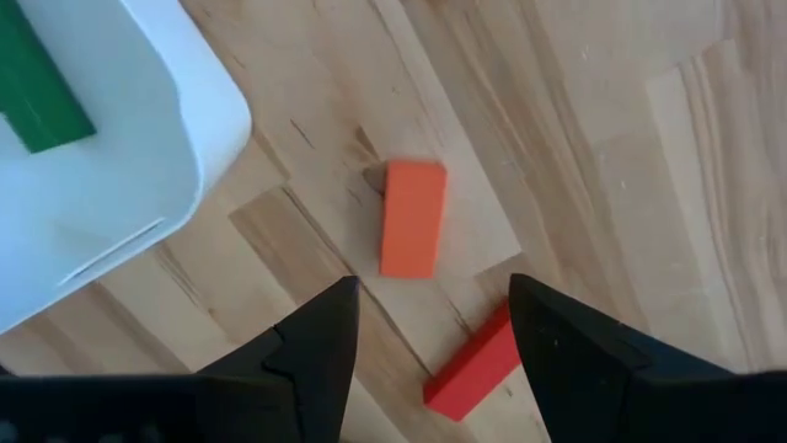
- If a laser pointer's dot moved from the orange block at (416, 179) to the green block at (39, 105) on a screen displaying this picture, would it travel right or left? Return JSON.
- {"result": "left"}
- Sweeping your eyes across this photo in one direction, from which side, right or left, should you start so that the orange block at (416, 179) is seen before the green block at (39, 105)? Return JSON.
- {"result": "right"}
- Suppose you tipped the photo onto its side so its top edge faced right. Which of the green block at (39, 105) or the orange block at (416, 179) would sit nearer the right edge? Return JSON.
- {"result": "the green block"}
